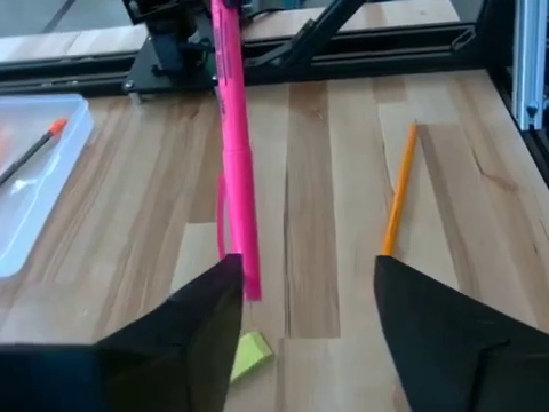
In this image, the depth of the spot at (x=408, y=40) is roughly 448 mm.
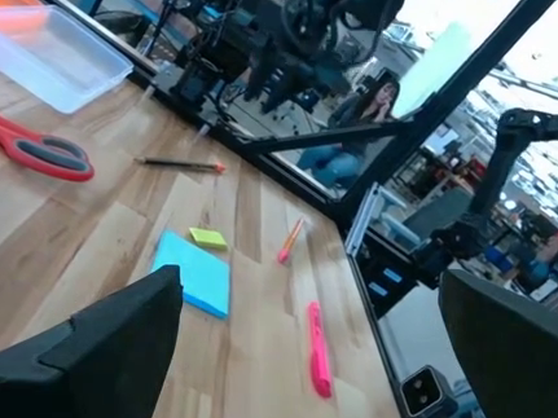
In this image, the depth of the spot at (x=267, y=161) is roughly 777 mm.
